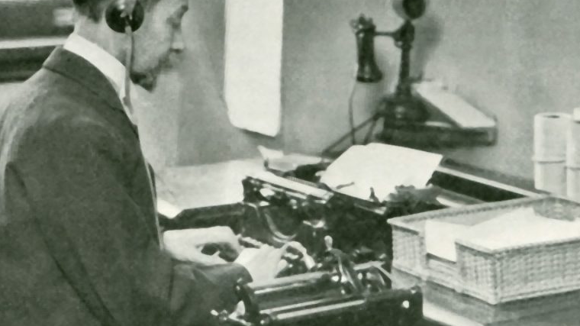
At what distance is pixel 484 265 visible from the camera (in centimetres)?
200

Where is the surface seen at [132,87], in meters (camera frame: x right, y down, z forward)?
(-0.31, -0.15, 2.22)

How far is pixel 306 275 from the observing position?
2.05 metres

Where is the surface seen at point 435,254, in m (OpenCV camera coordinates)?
(0.28, 0.18, 2.14)

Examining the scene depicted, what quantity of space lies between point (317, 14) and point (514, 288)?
171cm

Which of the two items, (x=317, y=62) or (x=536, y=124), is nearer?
(x=536, y=124)

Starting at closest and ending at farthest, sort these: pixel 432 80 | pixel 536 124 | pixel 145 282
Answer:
pixel 145 282, pixel 536 124, pixel 432 80

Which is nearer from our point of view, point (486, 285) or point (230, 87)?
point (486, 285)

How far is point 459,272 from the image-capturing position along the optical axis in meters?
2.07

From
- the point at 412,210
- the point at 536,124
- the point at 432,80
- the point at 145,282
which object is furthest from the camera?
the point at 432,80

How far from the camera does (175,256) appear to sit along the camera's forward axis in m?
2.32

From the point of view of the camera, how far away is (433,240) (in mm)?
2168

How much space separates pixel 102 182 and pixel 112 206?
0.04 meters

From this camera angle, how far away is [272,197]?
2.55m

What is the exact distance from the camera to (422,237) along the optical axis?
2.15 meters

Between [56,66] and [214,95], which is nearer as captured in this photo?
[56,66]

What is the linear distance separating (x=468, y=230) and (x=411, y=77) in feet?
3.98

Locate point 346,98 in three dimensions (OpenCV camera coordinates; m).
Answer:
(0.18, -0.21, 3.56)

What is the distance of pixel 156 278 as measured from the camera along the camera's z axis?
1941 millimetres

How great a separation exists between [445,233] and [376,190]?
30cm

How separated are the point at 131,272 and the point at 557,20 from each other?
1.47 m

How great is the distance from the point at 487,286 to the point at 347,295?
0.84 feet

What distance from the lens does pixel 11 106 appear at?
2.08 metres
